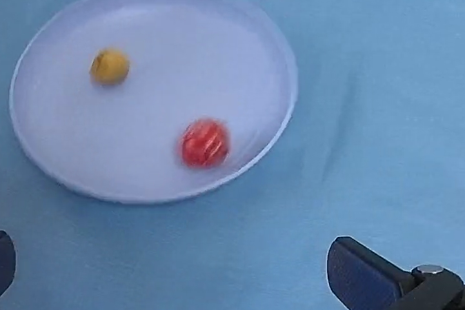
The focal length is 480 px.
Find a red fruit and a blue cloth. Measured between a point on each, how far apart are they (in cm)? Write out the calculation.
Red fruit: at (206, 139), depth ≈ 29.9 cm
Blue cloth: at (410, 148), depth ≈ 31.0 cm
Offset in the image plane ≈ 14.6 cm
Depth offset = 31.0 - 29.9 = 1.1 cm
Straight-line distance = √(offset in the image plane² + depth offset²) = √(14.6² + 1.1²) = 14.6 cm
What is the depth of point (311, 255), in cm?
27.1
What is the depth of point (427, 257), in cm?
26.1
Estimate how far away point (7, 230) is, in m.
0.292
